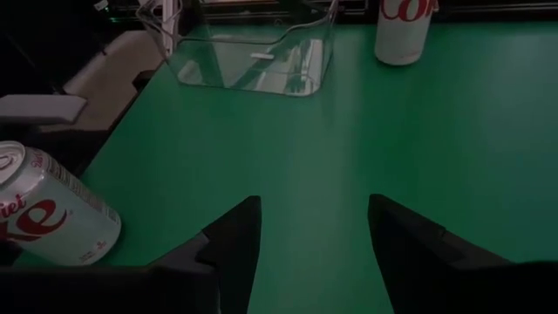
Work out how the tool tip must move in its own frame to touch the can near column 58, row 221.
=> 19.0cm to the left, 7.1cm down and 9.8cm forward in the gripper frame.
